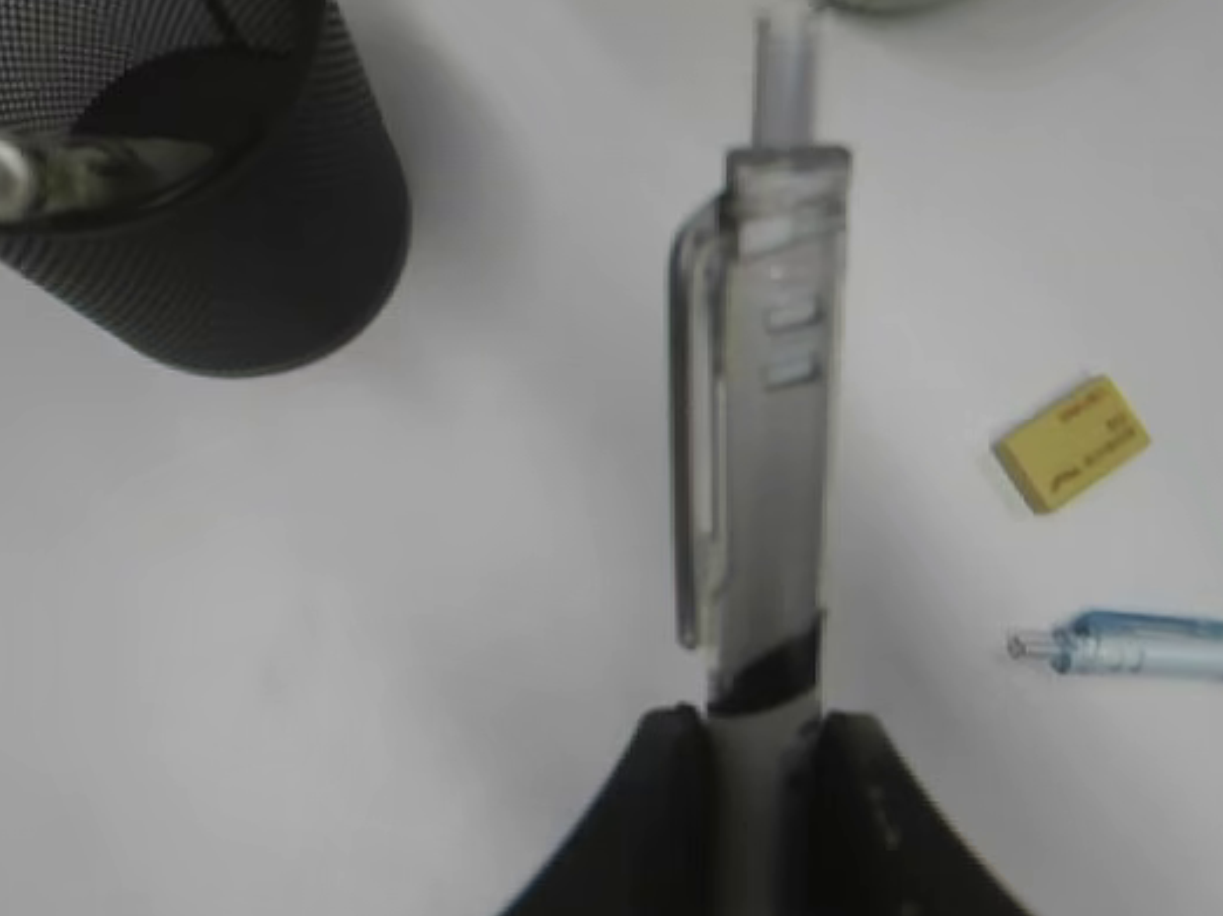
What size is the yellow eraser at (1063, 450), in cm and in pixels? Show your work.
Actual span ≈ 3.4 cm
Edges: (1014, 484), (1129, 406)
Span in pixels = √((1129 - 1014)² + (484 - 406)²) = 139 px
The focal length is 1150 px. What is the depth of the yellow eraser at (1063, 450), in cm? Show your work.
Depth = focal length · actual span / span in pixels = 1150 · 3.4 / 139 = 28.1 cm
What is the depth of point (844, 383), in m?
0.277
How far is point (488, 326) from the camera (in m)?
0.267
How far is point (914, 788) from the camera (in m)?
0.101
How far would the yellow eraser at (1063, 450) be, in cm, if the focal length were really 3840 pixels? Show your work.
Depth = focal length · actual span / span in pixels = 3840 · 3.4 / 139 = 93.9 cm
